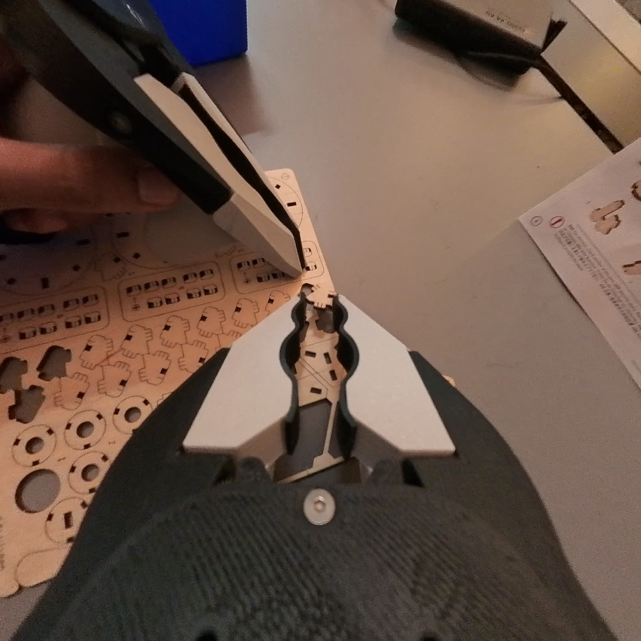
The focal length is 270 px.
Operator: Does the laser-cut wooden sheet @ (x=104, y=312) sit beyond the 30 cm mark from the camera? Answer in JSON.
Robot: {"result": false}
Operator: When you look at this picture and think about how far things are from the camera, which would you say is nearer, the spot at pixel (x=347, y=354) or the grey table @ (x=433, y=173)? Answer in JSON.
Robot: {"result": "spot at pixel (x=347, y=354)"}
Operator: What's the distance from my viewpoint to the spot at pixel (x=271, y=411) (centimetres)? Answer in JSON.
Robot: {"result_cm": 7.2}
Operator: At what distance from the camera does the spot at pixel (x=154, y=47) appear (centimetres)? Answer in JSON.
Robot: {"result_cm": 10.3}
